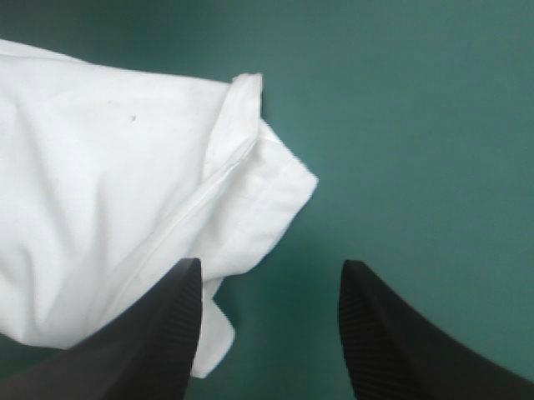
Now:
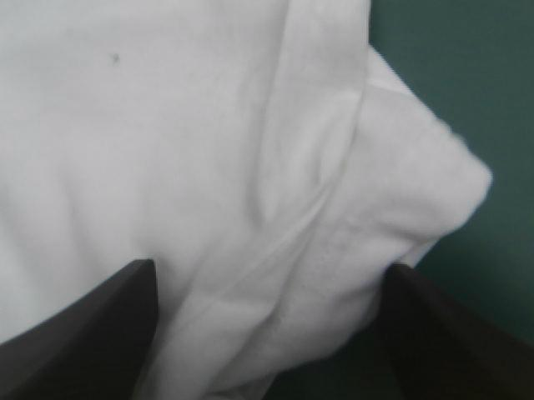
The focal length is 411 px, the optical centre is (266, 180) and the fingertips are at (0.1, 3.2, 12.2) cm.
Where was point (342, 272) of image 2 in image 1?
[257, 224]
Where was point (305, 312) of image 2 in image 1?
[236, 241]
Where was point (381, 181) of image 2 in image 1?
[273, 180]
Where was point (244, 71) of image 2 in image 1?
[199, 125]
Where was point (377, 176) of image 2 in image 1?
[271, 178]
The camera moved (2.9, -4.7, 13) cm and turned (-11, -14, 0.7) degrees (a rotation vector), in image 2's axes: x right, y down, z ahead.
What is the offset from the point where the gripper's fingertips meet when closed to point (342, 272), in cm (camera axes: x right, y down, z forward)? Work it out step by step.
In image 1: (257, 224)
Lens distortion: small
Corrected for the turn = (257, 224) rotated by (11, 14, -0.7) degrees = (359, 144)
Parallax in y = 144 - 272 = -128 px
Pixels from centre = 144 - 180 = -36 px
Depth = (focal length · move down - pixels from centre · move ahead) / parallax = (411 · (-4.7) - (-36) · 13) / (-128) = (-1931.7 - (-468)) / (-128) = -1463.7 / (-128) = 11.4 cm
Right of the camera = (x - centre x) · depth / focal length = (342 - 266) · 11.4 / 411 = 2.1 cm
Down from the camera = (y - centre y) · depth / focal length = (272 - 180) · 11.4 / 411 = 2.6 cm
Offset = (right, down, depth) - fingertips = (2.1, 2.6, 11.4) - (0.1, 3.2, 12.2) = (2.0, -0.6, -0.8) cm
Would the fingertips close on that exact spot? yes
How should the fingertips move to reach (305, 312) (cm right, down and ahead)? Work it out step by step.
In image 1: (236, 241)
Lens distortion: small
Corrected for the turn = (236, 241) rotated by (11, 14, -0.7) degrees = (338, 161)
Parallax in y = 161 - 312 = -151 px
Pixels from centre = 161 - 180 = -19 px
Depth = (focal length · move down - pixels from centre · move ahead) / parallax = (411 · (-4.7) - (-19) · 13) / (-151) = (-1931.7 - (-247)) / (-151) = -1684.7 / (-151) = 11.2 cm
Right of the camera = (x - centre x) · depth / focal length = (305 - 266) · 11.2 / 411 = 1.1 cm
Down from the camera = (y - centre y) · depth / focal length = (312 - 180) · 11.2 / 411 = 3.6 cm
Offset = (right, down, depth) - fingertips = (1.1, 3.6, 11.2) - (0.1, 3.2, 12.2) = (1.0, 0.4, -1.0) cm
Would the fingertips close on that exact spot? yes
